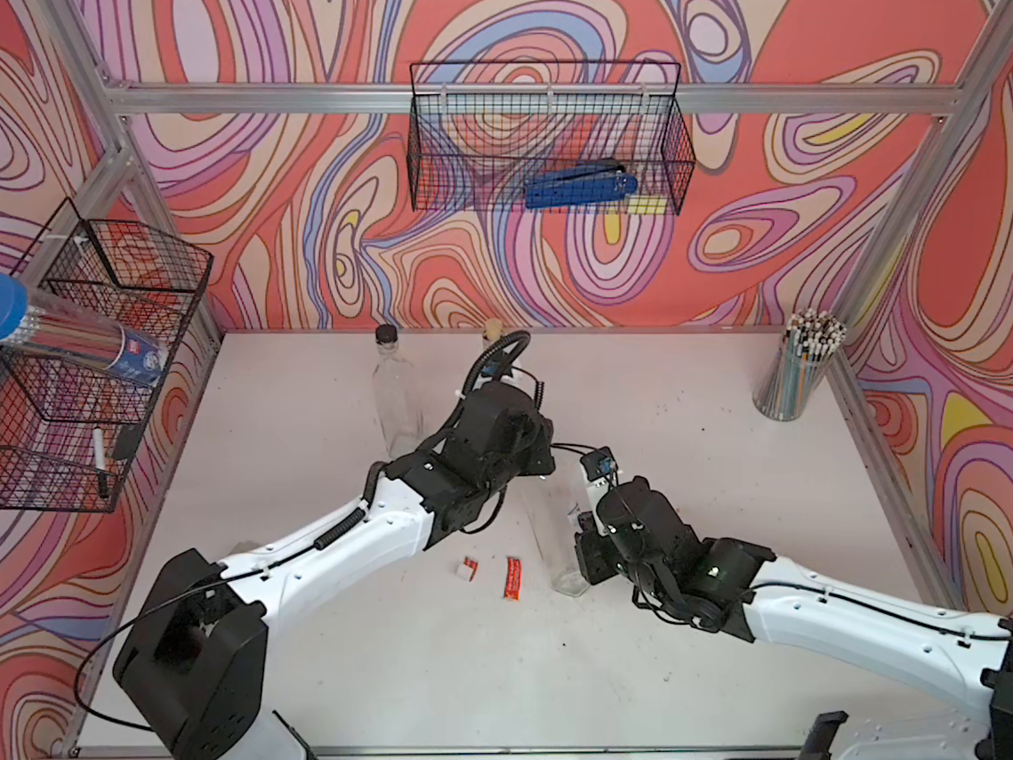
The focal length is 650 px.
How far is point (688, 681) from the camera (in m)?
0.84
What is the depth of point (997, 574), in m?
0.88
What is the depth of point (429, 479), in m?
0.60
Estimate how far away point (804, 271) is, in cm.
117.1
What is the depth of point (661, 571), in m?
0.62
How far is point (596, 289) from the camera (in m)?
1.21
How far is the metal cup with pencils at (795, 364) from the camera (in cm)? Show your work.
Physical span ≈ 19.6 cm
Endpoints: (766, 416), (824, 312)
Span in the image = sqrt((824 - 766)^2 + (416 - 312)^2) = 119 px
Depth = focal length * physical span / span in the image = 650 * 19.6 / 119 = 107.1 cm
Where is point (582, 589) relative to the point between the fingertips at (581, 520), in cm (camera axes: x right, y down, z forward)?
0.8, 10.3, 4.5
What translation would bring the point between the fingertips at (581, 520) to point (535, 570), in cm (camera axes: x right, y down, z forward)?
-5.3, 8.8, 9.1
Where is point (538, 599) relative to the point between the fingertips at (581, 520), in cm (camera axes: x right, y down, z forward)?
-5.1, 12.2, 6.6
